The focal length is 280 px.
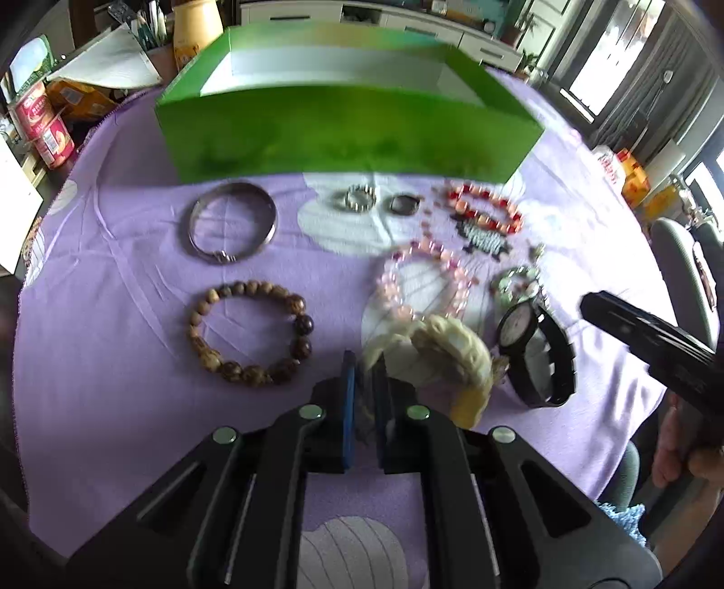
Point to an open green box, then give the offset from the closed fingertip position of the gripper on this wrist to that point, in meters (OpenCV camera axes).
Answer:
[343,122], offset (-0.011, -0.137, 0.020)

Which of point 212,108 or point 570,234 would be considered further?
point 570,234

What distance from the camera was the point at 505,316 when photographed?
0.162 metres

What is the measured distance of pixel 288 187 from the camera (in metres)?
0.181

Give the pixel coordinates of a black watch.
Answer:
[538,354]

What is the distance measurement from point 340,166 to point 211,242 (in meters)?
0.104

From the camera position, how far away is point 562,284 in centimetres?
19.1

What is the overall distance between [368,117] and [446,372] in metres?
0.153

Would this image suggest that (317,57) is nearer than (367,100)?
No

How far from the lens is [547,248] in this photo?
205 millimetres

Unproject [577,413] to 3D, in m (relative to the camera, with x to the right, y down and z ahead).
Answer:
(0.162, 0.095, 0.146)

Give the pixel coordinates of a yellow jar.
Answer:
(196, 27)

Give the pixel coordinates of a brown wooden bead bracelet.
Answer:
[254,335]

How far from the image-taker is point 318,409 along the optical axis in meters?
0.078

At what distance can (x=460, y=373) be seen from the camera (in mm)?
117

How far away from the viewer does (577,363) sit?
0.163 m

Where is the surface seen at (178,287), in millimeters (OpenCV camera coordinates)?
(-108, 0, 138)

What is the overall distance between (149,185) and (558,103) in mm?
3104

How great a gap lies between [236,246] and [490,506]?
6.83 inches

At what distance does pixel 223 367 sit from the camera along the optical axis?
4.76 inches

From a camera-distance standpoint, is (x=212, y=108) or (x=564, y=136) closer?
(x=212, y=108)

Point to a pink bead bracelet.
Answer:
[425,281]

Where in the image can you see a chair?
(679,271)
